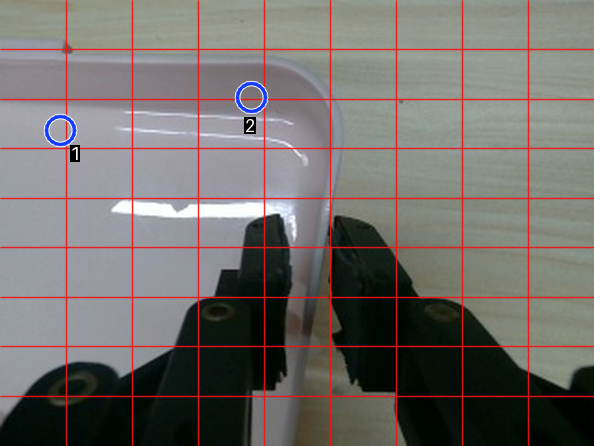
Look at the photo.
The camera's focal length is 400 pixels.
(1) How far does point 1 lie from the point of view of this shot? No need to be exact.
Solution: 18cm
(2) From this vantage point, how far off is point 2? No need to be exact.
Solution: 16cm
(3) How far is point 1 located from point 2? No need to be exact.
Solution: 10cm
